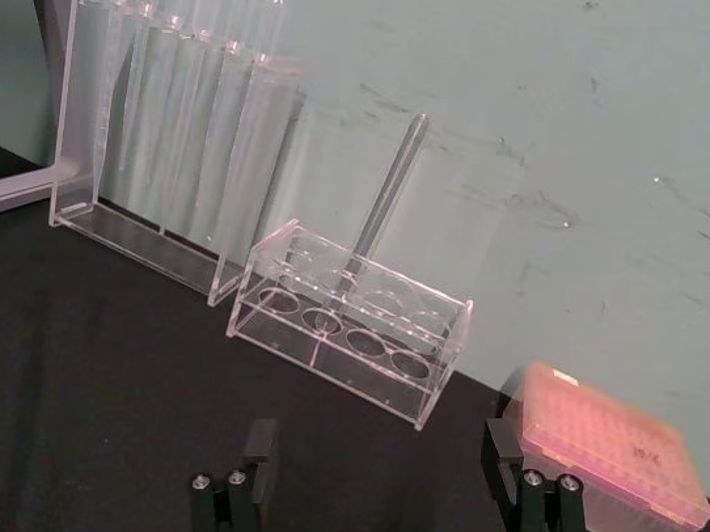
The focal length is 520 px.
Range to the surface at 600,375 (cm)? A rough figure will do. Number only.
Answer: 40
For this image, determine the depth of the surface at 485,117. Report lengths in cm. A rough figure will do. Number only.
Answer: 36
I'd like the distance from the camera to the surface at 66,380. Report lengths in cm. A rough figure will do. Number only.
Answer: 29
